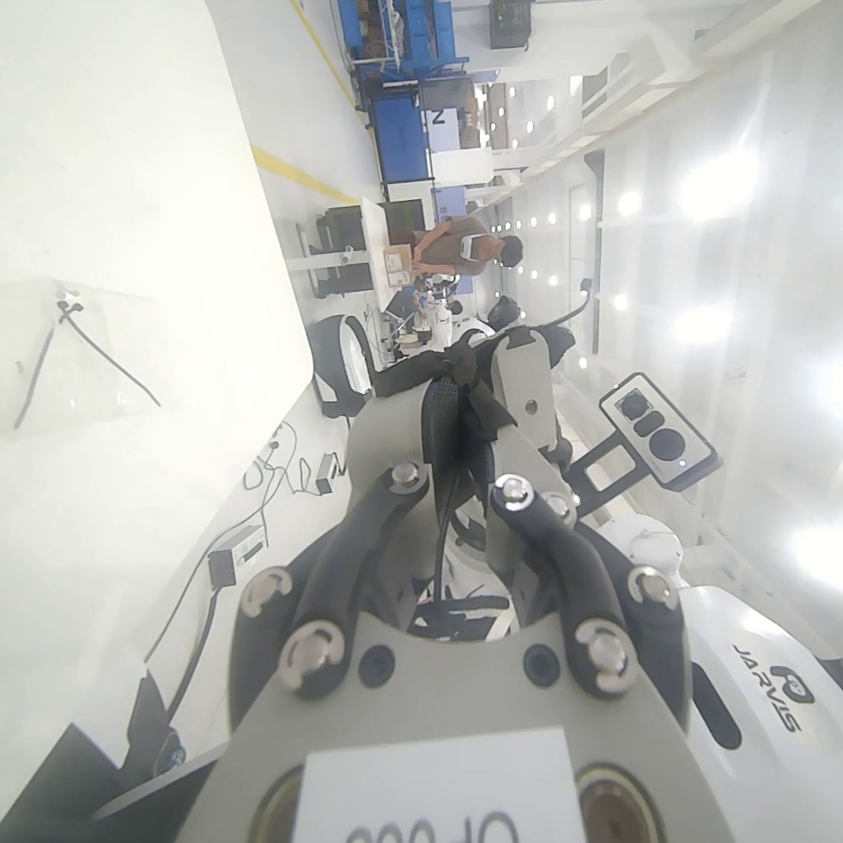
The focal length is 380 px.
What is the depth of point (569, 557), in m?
0.076
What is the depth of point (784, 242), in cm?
366.5
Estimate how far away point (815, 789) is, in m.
0.299
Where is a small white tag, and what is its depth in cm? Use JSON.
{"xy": [500, 791], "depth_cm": 4.9}
